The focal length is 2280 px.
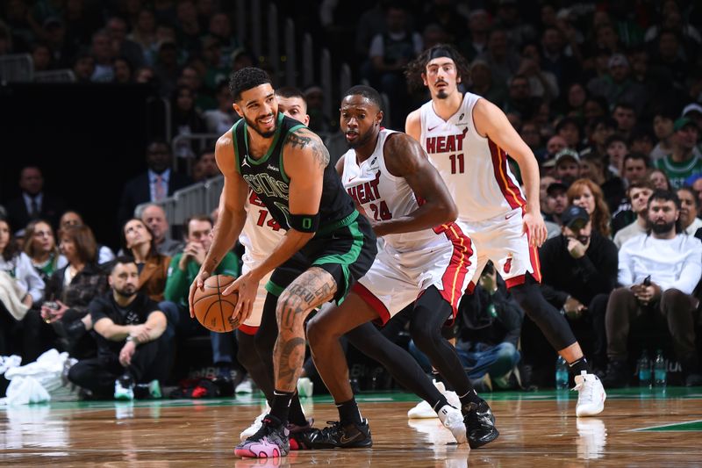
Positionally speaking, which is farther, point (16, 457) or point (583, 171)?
point (583, 171)

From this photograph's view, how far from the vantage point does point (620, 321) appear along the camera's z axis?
16984 mm

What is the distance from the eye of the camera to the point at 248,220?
1181 cm

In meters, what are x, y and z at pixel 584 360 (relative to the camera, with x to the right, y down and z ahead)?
(1.32, 0.71, 12.82)

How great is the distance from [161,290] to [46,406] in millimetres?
2488

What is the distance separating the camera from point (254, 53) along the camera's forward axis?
28.5 metres

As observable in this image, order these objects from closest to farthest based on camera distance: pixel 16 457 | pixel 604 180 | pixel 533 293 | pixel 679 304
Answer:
pixel 16 457, pixel 533 293, pixel 679 304, pixel 604 180

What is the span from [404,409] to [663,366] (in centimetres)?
359

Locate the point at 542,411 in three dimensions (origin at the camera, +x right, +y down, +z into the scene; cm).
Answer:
(111, 102, 1316)

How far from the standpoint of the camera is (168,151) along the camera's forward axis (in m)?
22.8

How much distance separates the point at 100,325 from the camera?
702 inches

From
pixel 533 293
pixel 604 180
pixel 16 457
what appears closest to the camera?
pixel 16 457

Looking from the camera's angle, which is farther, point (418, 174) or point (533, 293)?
point (533, 293)

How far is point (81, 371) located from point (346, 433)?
26.7ft

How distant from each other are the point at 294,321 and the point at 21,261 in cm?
1039

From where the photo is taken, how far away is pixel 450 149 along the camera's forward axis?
504 inches

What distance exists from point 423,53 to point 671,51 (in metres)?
11.5

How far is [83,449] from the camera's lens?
10.0 m

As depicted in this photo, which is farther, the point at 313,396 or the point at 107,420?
the point at 313,396

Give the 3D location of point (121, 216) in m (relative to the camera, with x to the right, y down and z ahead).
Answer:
(-2.27, -0.17, 22.48)

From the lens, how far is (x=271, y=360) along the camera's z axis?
10734 mm

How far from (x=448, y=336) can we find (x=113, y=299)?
498 centimetres

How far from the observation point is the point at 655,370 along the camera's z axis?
17375 mm
